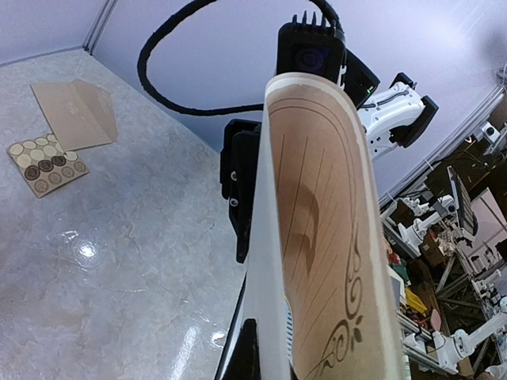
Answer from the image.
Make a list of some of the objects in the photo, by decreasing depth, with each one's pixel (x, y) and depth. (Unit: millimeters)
1. yellow plastic object: [413, 301]; 2372 mm
2. computer monitor: [466, 221]; 628 mm
3. brown paper envelope: [79, 113]; 483 mm
4. sheet of round stickers: [42, 161]; 359 mm

